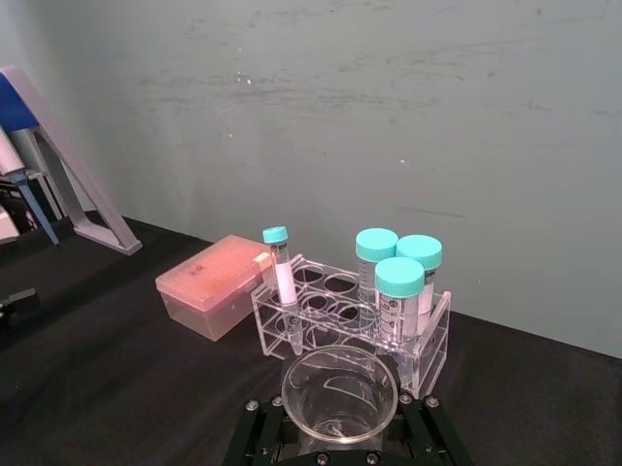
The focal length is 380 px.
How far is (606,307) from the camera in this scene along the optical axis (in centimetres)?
57.4

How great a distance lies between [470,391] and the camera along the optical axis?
0.31 metres

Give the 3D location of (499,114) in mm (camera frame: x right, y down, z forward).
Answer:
(266, -169, 536)

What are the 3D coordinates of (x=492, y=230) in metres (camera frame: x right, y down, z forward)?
(0.295, -0.005, 0.619)

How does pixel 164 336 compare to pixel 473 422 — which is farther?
pixel 164 336

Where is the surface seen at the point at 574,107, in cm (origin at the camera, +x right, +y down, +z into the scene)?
(33.8, -16.2, 48.5)

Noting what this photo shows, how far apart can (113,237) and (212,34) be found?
1.455 feet

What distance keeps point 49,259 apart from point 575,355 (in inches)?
26.96

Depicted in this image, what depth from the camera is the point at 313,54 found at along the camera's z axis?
652mm

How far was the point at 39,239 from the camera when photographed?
653 millimetres

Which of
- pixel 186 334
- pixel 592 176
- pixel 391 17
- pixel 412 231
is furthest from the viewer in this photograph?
pixel 412 231

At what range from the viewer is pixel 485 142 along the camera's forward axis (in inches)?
22.17

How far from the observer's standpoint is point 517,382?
0.31 m

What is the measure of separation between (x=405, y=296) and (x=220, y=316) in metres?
0.21

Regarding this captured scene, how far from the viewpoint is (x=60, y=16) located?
100.6 cm

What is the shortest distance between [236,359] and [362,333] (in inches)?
5.54

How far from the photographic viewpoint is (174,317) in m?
0.42

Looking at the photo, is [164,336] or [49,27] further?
[49,27]

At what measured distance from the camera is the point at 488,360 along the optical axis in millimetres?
333

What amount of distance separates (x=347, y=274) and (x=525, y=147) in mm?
361

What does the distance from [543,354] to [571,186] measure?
30.5cm

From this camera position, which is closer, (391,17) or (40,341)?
(40,341)

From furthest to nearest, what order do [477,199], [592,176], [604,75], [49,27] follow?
[49,27] → [477,199] → [592,176] → [604,75]
